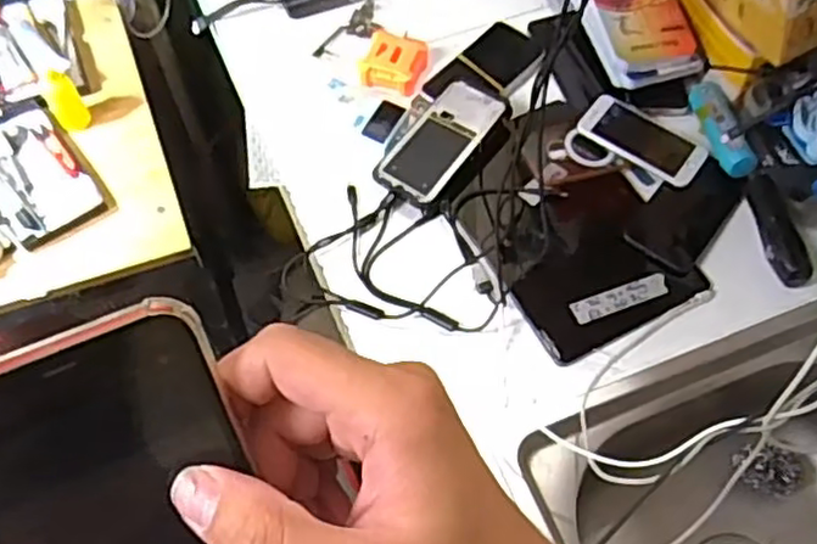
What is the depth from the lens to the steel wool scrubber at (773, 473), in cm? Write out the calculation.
Opposite edges: (731, 459), (805, 478)
Physical size parallel to the image plane ≈ 8.3 cm
Apparent size = sqrt((805 - 731)^2 + (478 - 459)^2) = 76 px
Focal length ≈ 770 px
Distance = focal length * physical size / apparent size = 770 * 8.3 / 76 = 84.1 cm
